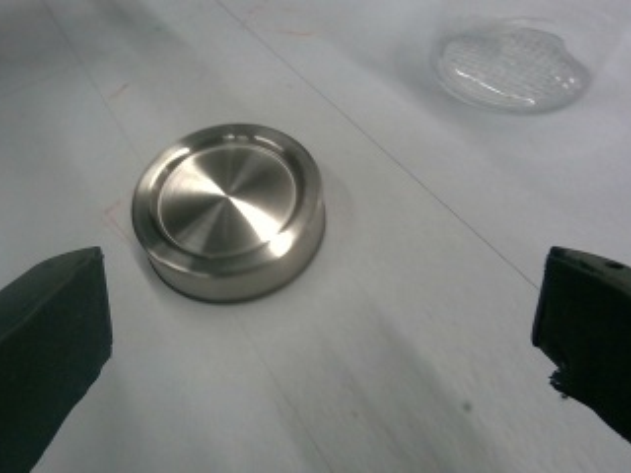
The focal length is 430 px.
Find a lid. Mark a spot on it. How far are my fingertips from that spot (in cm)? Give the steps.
Where the fingertips would meet: at (314, 269), depth ≈ 11.2 cm
Lid: at (229, 207), depth ≈ 15.5 cm
Forward = object depth − fingertip depth = 15.5 − 11.2 = 4.3 cm
Right of the fingertips ≈ -2.7 cm
Down from the fingertips ≈ -1.9 cm
Distance = √(forward² + right² + down²) = √(4.3² + (-2.7)² + (-1.9)²) = 5.4 cm
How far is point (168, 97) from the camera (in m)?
0.221
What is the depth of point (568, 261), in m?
0.078
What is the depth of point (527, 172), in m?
0.173
